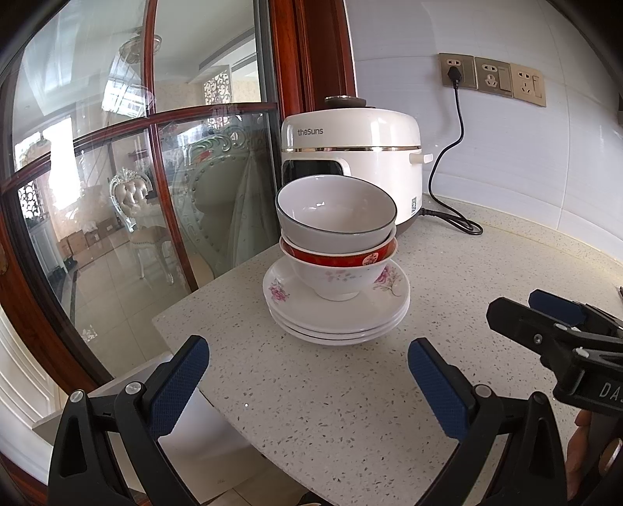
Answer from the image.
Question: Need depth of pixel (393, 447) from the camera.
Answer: Pixel (393, 447) sits about 12.2 centimeters away.

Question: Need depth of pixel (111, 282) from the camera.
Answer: Pixel (111, 282) sits about 32.3 centimeters away.

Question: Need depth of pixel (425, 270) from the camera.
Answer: Pixel (425, 270) sits about 30.0 centimeters away.

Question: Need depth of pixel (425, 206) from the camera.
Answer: Pixel (425, 206) sits about 49.3 centimeters away.

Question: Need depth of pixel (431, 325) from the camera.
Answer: Pixel (431, 325) sits about 21.7 centimeters away.

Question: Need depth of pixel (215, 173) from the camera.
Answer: Pixel (215, 173) sits about 43.4 centimeters away.

